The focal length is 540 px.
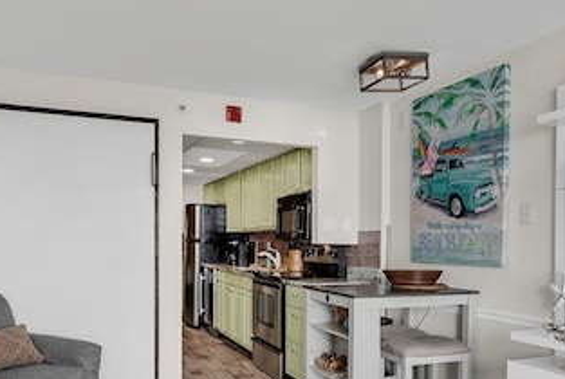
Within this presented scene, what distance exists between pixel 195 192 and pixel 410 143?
5271 mm

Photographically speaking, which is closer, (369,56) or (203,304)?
(369,56)

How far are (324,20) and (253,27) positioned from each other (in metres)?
0.38

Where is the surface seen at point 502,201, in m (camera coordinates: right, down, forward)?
(1.32, 0.08, 3.22)

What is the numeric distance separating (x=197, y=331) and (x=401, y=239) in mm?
3957

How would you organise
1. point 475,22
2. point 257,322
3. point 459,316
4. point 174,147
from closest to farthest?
point 475,22 < point 459,316 < point 174,147 < point 257,322

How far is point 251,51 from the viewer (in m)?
3.35

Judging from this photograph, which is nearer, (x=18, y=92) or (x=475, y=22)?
(x=475, y=22)

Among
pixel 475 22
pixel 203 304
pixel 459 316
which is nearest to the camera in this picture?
pixel 475 22

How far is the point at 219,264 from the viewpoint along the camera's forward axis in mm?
7241

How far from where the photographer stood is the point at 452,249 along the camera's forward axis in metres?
3.61

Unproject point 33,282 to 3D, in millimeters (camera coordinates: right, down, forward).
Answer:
(-1674, 636, 3649)

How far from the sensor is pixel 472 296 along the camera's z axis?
333 centimetres

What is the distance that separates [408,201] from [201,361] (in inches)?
106

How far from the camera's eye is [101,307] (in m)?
3.81

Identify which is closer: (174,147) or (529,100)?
(529,100)

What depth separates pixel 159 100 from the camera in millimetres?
4119

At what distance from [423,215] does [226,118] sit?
1675 millimetres

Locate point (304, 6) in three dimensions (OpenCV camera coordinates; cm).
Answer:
(11, -88, 273)

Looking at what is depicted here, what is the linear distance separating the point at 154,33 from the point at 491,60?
2.02 m

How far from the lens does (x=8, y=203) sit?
143 inches

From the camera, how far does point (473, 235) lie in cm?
343

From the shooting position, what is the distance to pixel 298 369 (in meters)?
4.29
